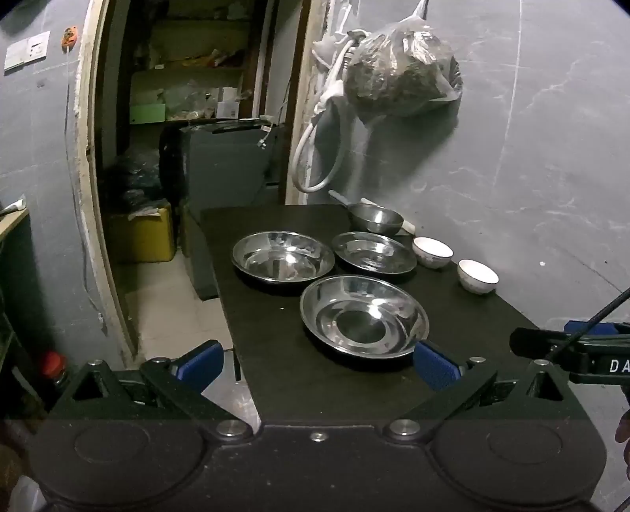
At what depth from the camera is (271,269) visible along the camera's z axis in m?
0.478

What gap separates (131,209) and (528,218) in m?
1.853

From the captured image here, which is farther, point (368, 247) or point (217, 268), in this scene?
point (368, 247)

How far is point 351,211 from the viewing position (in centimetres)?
65.4

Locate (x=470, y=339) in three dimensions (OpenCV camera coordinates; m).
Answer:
(0.227, 0.120, 0.378)

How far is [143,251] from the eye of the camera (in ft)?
5.395

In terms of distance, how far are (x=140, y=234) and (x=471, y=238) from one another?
173.5 centimetres

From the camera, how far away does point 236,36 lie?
1.571 metres

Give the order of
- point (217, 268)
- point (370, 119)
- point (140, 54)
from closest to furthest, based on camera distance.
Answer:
point (217, 268)
point (370, 119)
point (140, 54)

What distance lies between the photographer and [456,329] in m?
0.396

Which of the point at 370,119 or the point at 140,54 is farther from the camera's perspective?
the point at 140,54

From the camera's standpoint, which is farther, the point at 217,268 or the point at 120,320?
the point at 120,320

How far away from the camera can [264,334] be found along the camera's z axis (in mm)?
343

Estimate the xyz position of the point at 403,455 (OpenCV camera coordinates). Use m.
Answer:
(0.016, 0.037, 0.044)

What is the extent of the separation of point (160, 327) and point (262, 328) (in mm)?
1173

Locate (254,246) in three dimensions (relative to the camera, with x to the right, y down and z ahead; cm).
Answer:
(-10.5, -1.6, 50.9)

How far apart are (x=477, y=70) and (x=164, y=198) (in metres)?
1.720

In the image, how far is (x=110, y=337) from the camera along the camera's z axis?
3.054 ft

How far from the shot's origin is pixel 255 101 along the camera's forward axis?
182.1cm

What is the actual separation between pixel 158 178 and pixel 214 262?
1436 millimetres

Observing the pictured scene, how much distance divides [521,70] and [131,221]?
1.885 m

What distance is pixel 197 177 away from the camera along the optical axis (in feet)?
3.878

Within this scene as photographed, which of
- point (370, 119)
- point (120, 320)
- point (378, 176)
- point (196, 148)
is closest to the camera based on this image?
point (370, 119)
